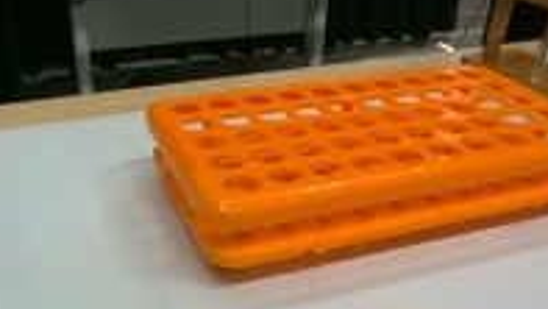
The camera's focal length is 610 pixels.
**Question:** The spot at pixel (335, 45) or the spot at pixel (282, 299), which one's closer?
**Answer:** The spot at pixel (282, 299)

**Question:** What's the distance from my viewpoint to the spot at pixel (510, 179)?
**Answer:** Around 342 millimetres

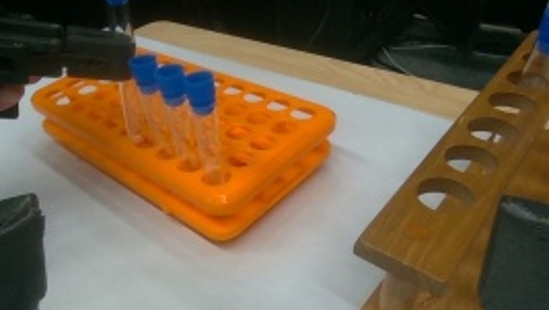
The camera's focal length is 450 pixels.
**Question:** The spot at pixel (262, 128) or the spot at pixel (445, 74), which one's closer?
**Answer:** The spot at pixel (262, 128)

**Question:** What's the distance from my viewpoint to the spot at pixel (31, 179)?
**Answer:** Around 355 millimetres

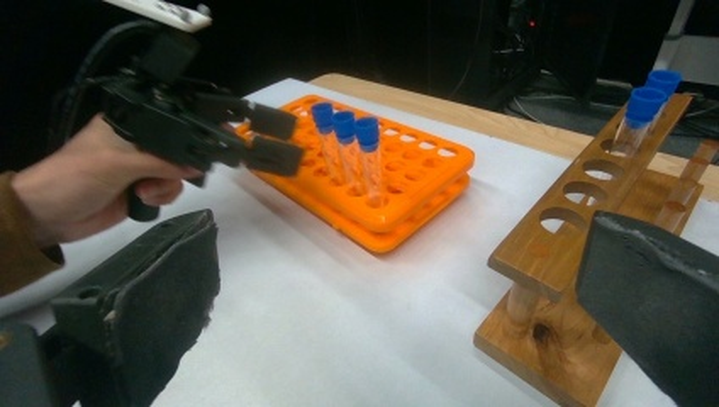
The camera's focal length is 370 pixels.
**Question:** The spot at pixel (346, 216) or the spot at pixel (309, 46), which one's closer?
**Answer:** The spot at pixel (346, 216)

**Question:** What's the distance from my viewpoint to the spot at pixel (675, 55)?
**Answer:** Around 1285 millimetres

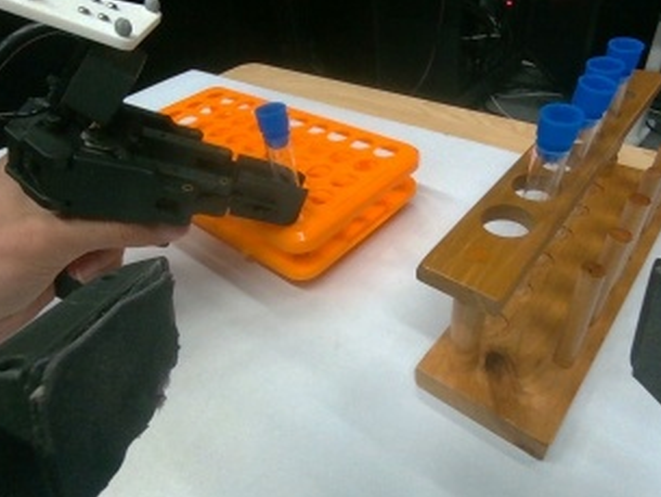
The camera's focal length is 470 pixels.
**Question:** The spot at pixel (53, 22) or the spot at pixel (300, 248), which one's closer?
**Answer:** The spot at pixel (53, 22)

**Question:** What's the distance from my viewpoint to the spot at pixel (605, 226)?
**Answer:** Around 290 millimetres

